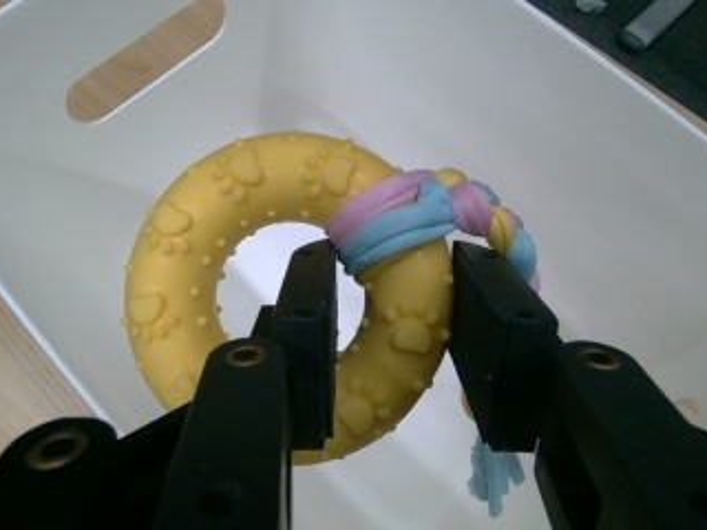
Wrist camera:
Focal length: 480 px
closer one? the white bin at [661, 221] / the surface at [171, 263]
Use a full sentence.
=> Of the white bin at [661, 221] and the surface at [171, 263], the one in front from the camera's view is the surface at [171, 263].
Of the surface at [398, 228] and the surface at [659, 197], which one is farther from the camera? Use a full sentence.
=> Looking at the surface at [659, 197] and the surface at [398, 228], the one further back is the surface at [659, 197].
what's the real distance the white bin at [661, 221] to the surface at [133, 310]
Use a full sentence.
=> The distance from the white bin at [661, 221] to the surface at [133, 310] is 18.5 cm.
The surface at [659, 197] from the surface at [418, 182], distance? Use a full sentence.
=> The actual distance between the surface at [659, 197] and the surface at [418, 182] is close to 12.9 cm.
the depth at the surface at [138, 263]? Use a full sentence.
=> The z-distance from the camera to the surface at [138, 263] is 9.7 cm.
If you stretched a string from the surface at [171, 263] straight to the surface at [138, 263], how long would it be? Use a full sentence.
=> A straight line from the surface at [171, 263] to the surface at [138, 263] would be 0.7 cm long.
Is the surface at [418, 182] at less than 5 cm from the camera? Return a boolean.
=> False
